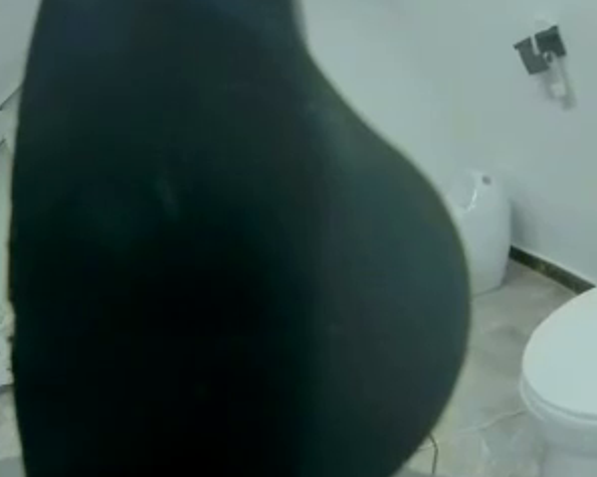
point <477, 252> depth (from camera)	60.3 inches
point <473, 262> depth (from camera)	61.0 inches
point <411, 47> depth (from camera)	74.0 inches
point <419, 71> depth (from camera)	75.4 inches
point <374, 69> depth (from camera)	76.7 inches
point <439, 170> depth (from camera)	80.9 inches
